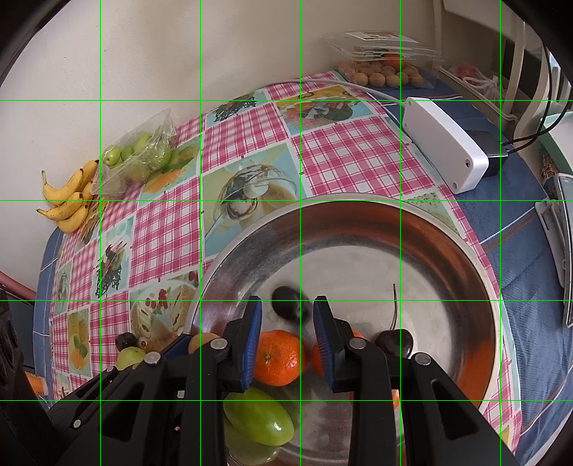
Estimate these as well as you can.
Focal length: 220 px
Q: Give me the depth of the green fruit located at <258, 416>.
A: 4.4 inches
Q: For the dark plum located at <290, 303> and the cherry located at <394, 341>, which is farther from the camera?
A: The dark plum
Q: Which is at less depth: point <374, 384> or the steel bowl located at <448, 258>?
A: Point <374, 384>
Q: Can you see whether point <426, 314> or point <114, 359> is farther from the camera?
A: Point <114, 359>
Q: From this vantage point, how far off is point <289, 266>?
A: 7.1 inches
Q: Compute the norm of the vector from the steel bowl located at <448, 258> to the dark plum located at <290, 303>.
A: 5.0 inches
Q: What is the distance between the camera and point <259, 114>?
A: 11.6 inches
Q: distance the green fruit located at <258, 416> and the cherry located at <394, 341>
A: 4.1 inches
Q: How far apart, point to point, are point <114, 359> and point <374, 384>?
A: 11.9 inches
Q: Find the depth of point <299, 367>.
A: 5.0 inches
